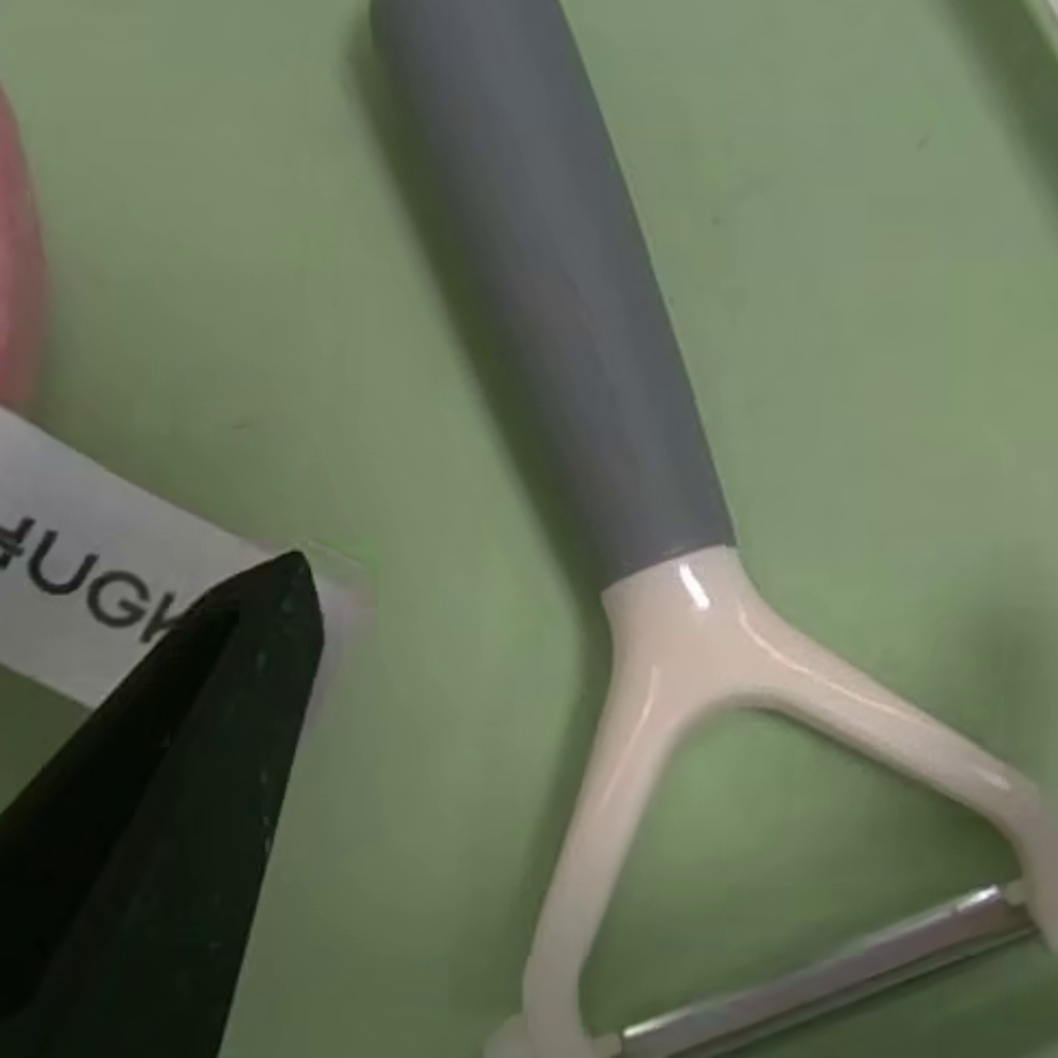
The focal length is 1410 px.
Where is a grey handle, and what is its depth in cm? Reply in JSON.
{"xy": [470, 24], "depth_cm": 16.6}
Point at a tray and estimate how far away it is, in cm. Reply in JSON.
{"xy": [1030, 520], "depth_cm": 17.9}
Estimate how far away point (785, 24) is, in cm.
19.0
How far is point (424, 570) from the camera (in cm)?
17.6
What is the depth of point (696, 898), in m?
0.170
